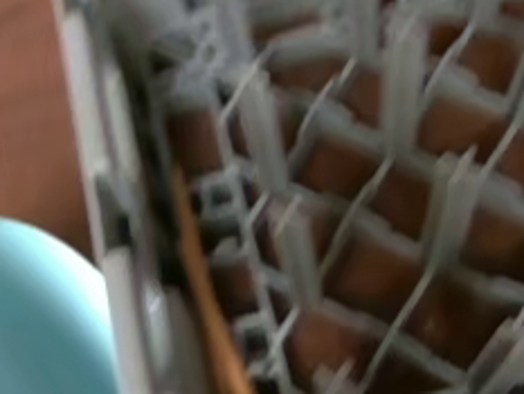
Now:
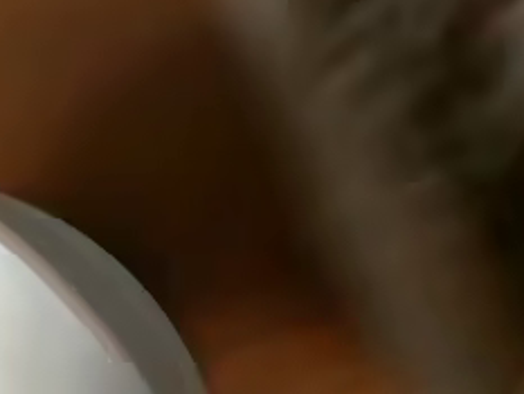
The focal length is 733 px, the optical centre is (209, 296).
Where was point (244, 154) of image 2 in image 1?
hidden
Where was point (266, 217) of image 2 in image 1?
hidden
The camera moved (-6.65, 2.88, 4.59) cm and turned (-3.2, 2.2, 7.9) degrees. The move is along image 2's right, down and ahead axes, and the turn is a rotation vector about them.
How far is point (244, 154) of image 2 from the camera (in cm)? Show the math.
Same point in image 1: hidden, so can't triangulate
Depth ~ 28.2 cm
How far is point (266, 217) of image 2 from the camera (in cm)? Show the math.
Same point in image 1: hidden, so can't triangulate
Depth ~ 27.4 cm
